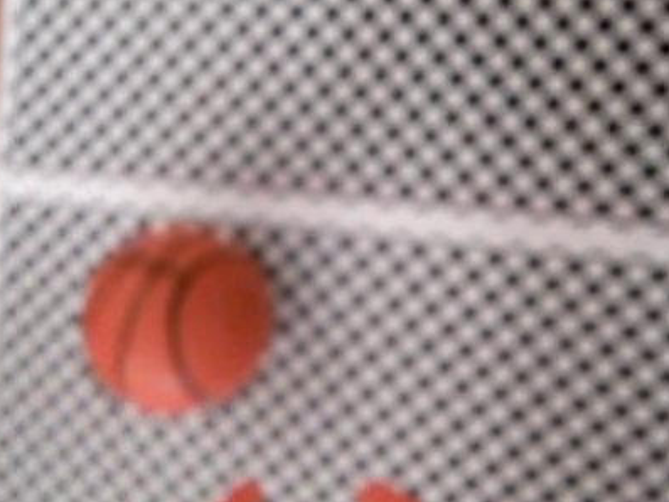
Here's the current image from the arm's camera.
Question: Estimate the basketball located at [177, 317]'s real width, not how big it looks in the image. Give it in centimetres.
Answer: 5.2

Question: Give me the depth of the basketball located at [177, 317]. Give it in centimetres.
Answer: 15.9

